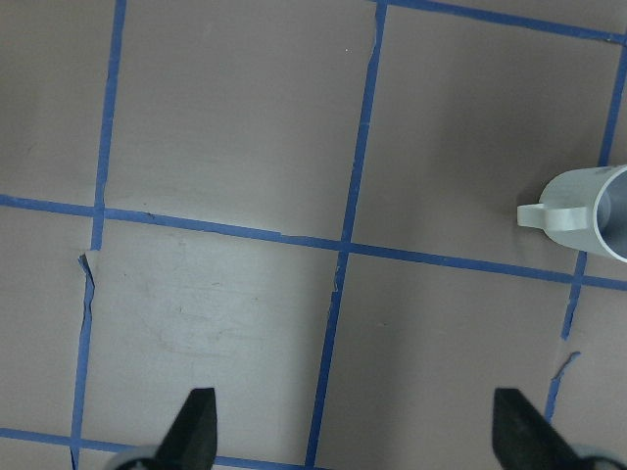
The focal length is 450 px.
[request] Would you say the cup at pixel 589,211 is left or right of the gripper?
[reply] right
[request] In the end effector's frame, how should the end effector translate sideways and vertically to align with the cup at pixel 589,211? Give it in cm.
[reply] right: 20.5, up: 5.6
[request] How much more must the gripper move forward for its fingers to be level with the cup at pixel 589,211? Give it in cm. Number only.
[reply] 20.6
